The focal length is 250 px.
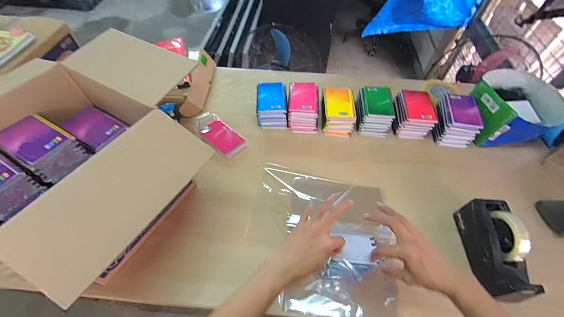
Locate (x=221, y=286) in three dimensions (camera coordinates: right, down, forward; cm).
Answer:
(-14.8, 31.3, 61.6)

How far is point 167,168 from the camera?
0.449 m

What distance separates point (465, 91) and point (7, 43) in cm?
167.5

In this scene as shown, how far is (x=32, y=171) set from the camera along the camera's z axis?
0.504m

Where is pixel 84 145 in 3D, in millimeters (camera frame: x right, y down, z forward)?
(-450, -29, 572)

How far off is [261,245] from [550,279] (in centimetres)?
76.7

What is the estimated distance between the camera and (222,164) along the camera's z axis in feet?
2.596

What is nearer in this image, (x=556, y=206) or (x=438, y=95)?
(x=556, y=206)

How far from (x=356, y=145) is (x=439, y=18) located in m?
1.758

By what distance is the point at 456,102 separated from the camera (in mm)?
856

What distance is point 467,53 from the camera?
6.785 feet

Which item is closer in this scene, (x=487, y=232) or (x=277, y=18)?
(x=487, y=232)

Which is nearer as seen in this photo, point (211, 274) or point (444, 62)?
point (211, 274)

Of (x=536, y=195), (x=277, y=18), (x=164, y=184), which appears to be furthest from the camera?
(x=277, y=18)

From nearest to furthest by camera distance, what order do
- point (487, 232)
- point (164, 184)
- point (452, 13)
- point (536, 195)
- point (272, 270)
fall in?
point (272, 270) < point (164, 184) < point (487, 232) < point (536, 195) < point (452, 13)

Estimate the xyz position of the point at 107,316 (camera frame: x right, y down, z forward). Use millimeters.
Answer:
(-930, 841, 1339)

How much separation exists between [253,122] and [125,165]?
1.699 ft

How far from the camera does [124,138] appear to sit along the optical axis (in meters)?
0.445

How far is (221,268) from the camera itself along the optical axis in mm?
630

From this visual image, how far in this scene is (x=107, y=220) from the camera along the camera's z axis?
1.283 ft

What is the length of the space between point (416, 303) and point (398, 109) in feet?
1.890

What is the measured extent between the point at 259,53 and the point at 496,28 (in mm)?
1853

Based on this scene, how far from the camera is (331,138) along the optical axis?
819mm
